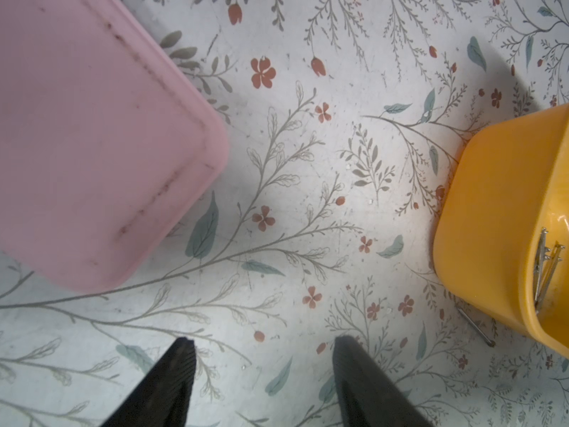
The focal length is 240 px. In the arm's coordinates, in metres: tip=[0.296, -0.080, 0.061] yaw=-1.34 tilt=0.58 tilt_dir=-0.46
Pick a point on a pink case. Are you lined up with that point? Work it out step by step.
Pink case: at (75, 146)
Going straight down, the gripper lands at: (229, 302)
Offset right in the picture: about -0.064 m
Offset up in the picture: about 0.074 m
Picture right, in the arm's axes = (cos(yaw), sin(yaw)) = (cos(-1.34), sin(-1.34)) = (0.229, -0.973)
Picture up, in the arm's axes = (-sin(yaw), cos(yaw)) = (0.973, 0.229)
Move = offset right * picture right + offset up * picture up = -0.064 * (0.229, -0.973) + 0.074 * (0.973, 0.229) = (0.057, 0.079) m
New position = tip + move = (0.296, -0.080) + (0.057, 0.079) = (0.353, -0.001) m
Length of the move = sqrt(0.057^2 + 0.079^2) = 0.097 m
Lined up (within 0.02 m)? 0.097 >= 0.02, so no
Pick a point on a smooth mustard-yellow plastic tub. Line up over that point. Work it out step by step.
Smooth mustard-yellow plastic tub: at (528, 178)
Going straight down, the gripper lands at: (229, 302)
Offset right in the picture: about 0.176 m
Offset up in the picture: about 0.068 m
Picture right, in the arm's axes = (cos(yaw), sin(yaw)) = (cos(-1.34), sin(-1.34)) = (0.229, -0.973)
Picture up, in the arm's axes = (-sin(yaw), cos(yaw)) = (0.973, 0.229)
Move = offset right * picture right + offset up * picture up = 0.176 * (0.229, -0.973) + 0.068 * (0.973, 0.229) = (0.106, -0.156) m
New position = tip + move = (0.296, -0.080) + (0.106, -0.156) = (0.402, -0.236) m
Length of the move = sqrt(0.106^2 + (-0.156)^2) = 0.189 m
Lined up before moving (within 0.02 m)? 0.189 >= 0.02, so no
